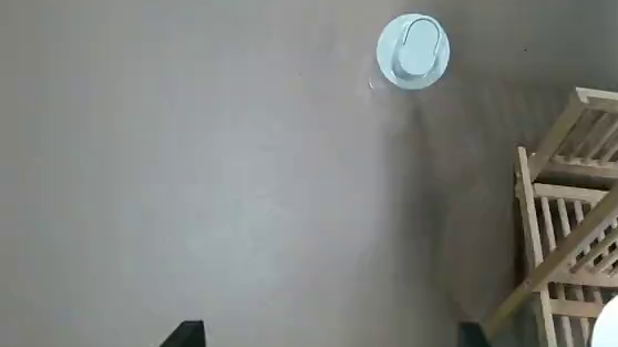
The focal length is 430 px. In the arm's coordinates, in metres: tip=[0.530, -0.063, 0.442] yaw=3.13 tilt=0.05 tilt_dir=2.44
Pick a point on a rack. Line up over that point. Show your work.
Rack: pixel (598, 216)
Where the gripper would land: (342, 174)
Error right in the image ≈ 0.228 m
Error up in the image ≈ -0.009 m
Image right, in the arm's axes = (cos(yaw), sin(yaw)) = (cos(3.13), sin(3.13)) = (-1.000, 0.012)
Image up, in the arm's axes = (-sin(yaw), cos(yaw)) = (-0.012, -1.000)
Move = error right × image right + error up × image up = 0.228 × (-1.000, 0.012) + (-0.009) × (-0.012, -1.000) = (-0.228, 0.012) m
Target = tip + move = (0.530, -0.063) + (-0.228, 0.012) = (0.302, -0.051) m
Length of the move = √((-0.228)² + 0.012²) = 0.228 m
Lined up to begin with (within 0.02 m)? 0.228 ≥ 0.02, so no
